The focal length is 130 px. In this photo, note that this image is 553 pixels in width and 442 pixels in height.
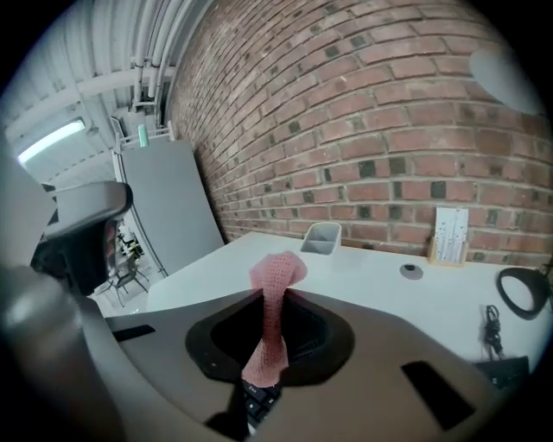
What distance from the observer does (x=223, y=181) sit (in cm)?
78.8

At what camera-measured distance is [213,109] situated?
0.573 meters

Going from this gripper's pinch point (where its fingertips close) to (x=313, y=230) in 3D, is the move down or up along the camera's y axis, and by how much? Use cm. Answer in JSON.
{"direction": "up", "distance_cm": 3.0}

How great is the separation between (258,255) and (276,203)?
23.1 centimetres

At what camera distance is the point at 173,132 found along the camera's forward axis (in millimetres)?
1041

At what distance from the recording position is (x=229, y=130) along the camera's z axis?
56.4 centimetres

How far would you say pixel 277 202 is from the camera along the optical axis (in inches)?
21.52

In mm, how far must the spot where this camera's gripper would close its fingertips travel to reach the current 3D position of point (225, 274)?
369

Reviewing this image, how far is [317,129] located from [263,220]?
18.10 inches

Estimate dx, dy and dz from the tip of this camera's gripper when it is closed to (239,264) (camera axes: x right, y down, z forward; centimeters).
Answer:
(-12.0, 9.5, 34.6)

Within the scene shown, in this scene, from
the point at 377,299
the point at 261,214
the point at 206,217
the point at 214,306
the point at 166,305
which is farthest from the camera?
the point at 206,217

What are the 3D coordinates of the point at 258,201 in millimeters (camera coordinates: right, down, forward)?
(-79, -108, 629)

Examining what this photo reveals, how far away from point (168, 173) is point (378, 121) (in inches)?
42.07

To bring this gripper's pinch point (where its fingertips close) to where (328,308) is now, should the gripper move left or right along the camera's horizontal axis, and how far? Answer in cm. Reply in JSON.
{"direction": "right", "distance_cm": 4.0}

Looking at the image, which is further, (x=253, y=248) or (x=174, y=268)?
(x=174, y=268)

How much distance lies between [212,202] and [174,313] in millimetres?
1113

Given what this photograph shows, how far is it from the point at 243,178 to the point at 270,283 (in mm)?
631

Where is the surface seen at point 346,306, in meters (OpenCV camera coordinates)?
(0.046, 0.053, 0.070)

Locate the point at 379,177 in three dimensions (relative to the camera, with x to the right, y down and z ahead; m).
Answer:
(0.267, -0.118, 0.270)

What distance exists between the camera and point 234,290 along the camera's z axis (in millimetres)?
329

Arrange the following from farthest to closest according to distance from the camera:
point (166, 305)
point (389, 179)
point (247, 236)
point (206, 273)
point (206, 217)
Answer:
point (206, 217)
point (247, 236)
point (206, 273)
point (166, 305)
point (389, 179)

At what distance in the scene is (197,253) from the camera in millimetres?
853

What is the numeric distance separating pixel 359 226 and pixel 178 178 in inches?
41.08

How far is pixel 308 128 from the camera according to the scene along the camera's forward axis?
33.7 cm

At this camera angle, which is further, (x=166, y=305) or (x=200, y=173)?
(x=200, y=173)

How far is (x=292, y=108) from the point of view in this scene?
33.4 centimetres

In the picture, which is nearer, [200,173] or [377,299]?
[377,299]
